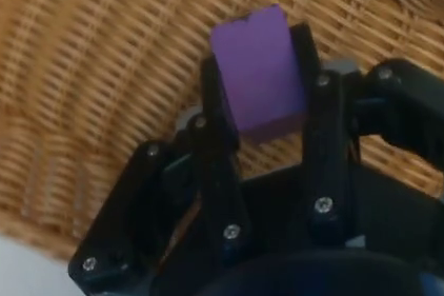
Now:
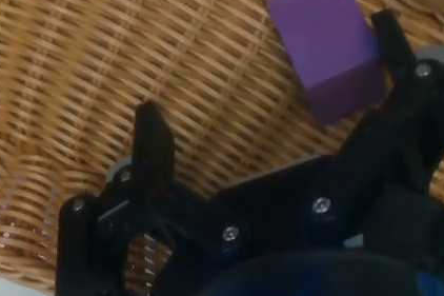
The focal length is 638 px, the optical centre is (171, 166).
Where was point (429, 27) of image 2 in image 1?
[391, 8]
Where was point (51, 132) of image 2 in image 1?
[35, 96]
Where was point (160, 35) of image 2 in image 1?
[144, 4]
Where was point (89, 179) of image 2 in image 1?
[71, 144]
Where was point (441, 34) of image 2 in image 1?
[401, 14]
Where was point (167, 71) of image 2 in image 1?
[148, 40]
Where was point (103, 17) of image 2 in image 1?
out of view
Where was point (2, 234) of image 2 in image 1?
out of view
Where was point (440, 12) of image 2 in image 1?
out of view
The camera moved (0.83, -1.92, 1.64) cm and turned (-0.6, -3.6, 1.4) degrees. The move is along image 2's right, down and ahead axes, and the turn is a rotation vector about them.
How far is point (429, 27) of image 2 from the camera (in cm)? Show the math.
In image 1: (391, 8)
Lens distortion: small
Without the rotation = (391, 8) rotated by (0.6, 3.6, -1.4) degrees = (433, -9)
Disparity in y = -9 - 27 = -36 px
Pixels from centre = -9 - 166 = -175 px
Depth = (focal length * move down - pixels from centre * move ahead) / disparity = (638 * (-1.92) - (-175) * 1.64) / (-36) = (-1224.96 - (-287)) / (-36) = -937.96 / (-36) = 26.1 cm
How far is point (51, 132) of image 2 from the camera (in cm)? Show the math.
In image 1: (35, 96)
Lens distortion: small
Without the rotation = (35, 96) rotated by (0.6, 3.6, -1.4) degrees = (75, 93)
Disparity in y = 93 - 132 = -39 px
Pixels from centre = 93 - 166 = -73 px
Depth = (focal length * move down - pixels from centre * move ahead) / disparity = (638 * (-1.92) - (-73) * 1.64) / (-39) = (-1224.96 - (-119.72)) / (-39) = -1105.24 / (-39) = 28.3 cm
